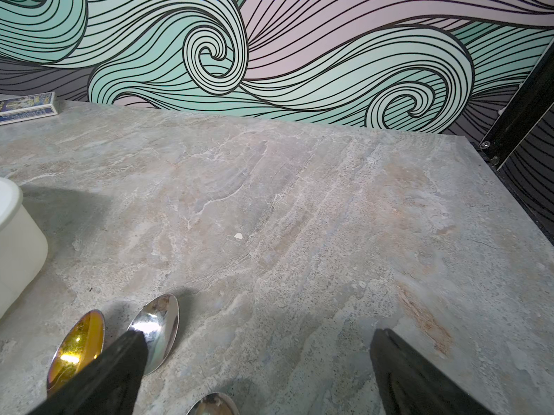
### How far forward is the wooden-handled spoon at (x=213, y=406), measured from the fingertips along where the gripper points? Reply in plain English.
It's 1.4 cm.

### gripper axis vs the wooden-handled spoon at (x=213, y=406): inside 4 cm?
No

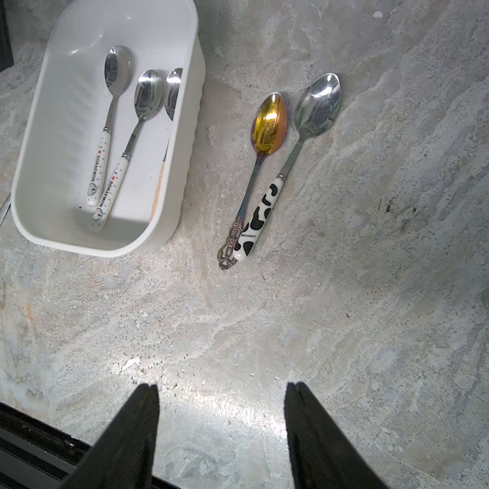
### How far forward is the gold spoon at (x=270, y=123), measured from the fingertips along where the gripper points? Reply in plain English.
It's 21.1 cm.

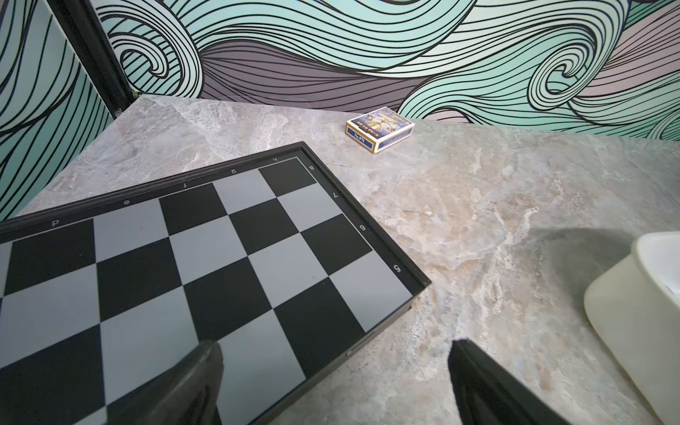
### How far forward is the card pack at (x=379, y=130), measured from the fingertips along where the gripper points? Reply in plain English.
It's 29.0 cm.

